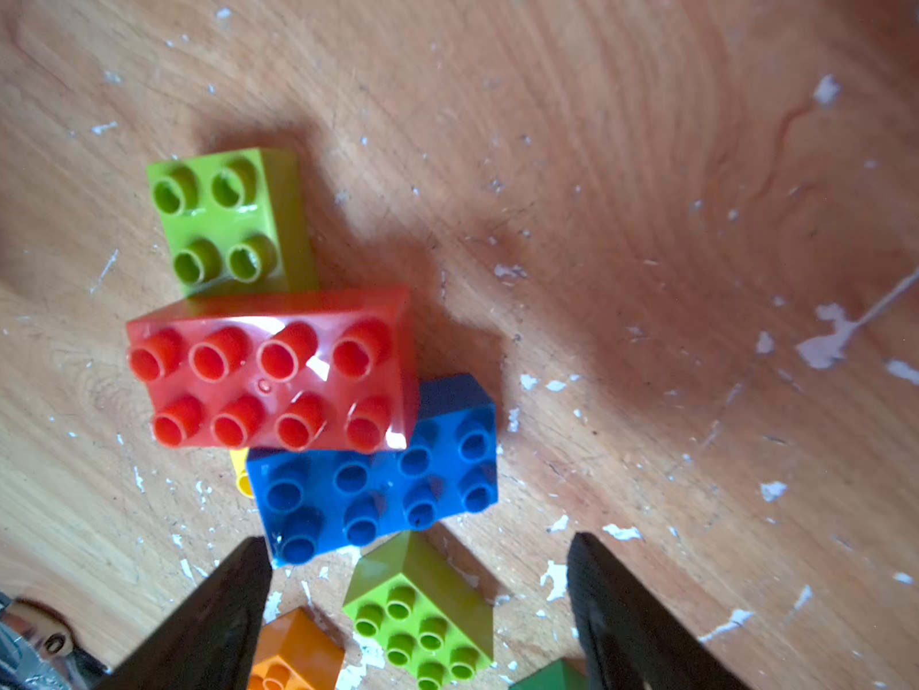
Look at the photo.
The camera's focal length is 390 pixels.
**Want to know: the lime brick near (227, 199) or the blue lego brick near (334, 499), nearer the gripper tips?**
The blue lego brick is closer.

